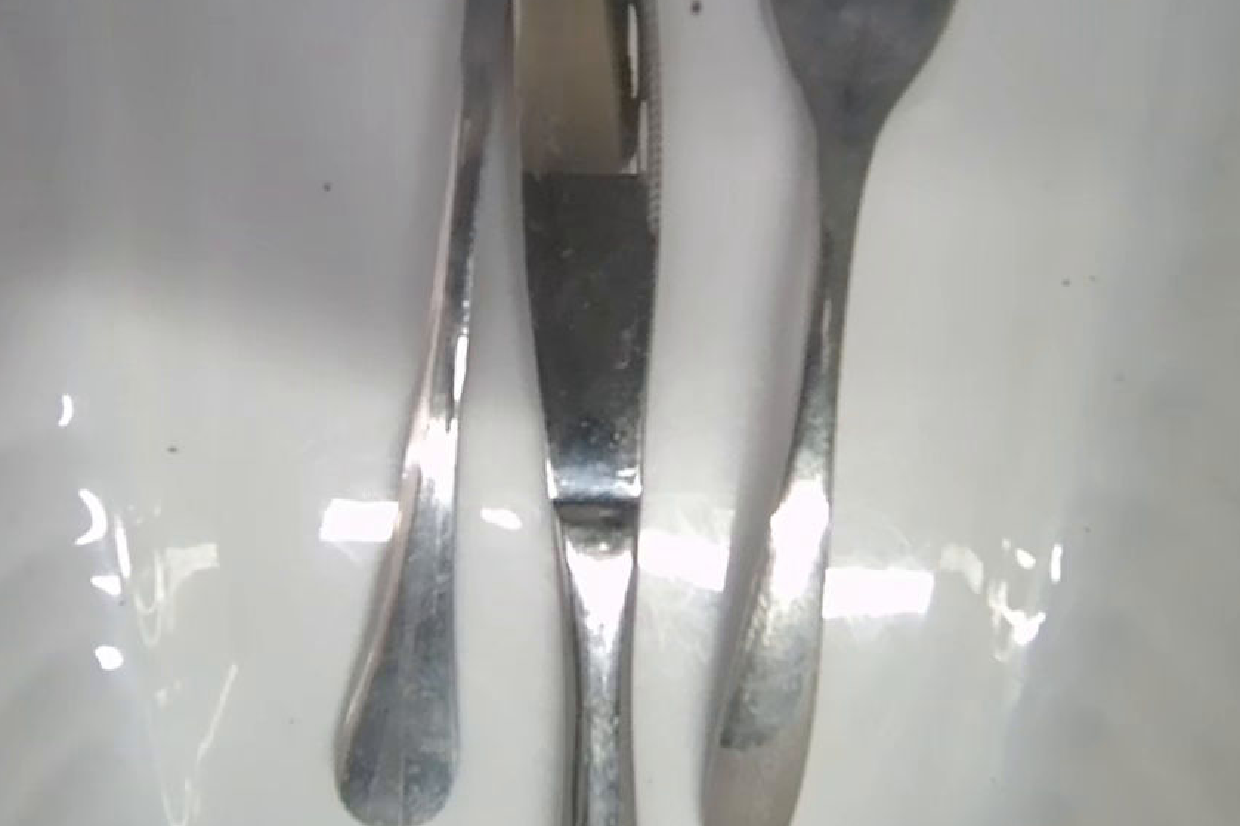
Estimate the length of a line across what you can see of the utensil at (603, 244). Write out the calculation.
Real span ≈ 1.6 cm
Edge pixels: (525, 248), (656, 243)
Span in pixels = √((656 − 525)² + (248 − 243)²) = 131 px
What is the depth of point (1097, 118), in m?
0.121
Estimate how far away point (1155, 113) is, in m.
0.120
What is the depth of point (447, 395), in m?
0.130
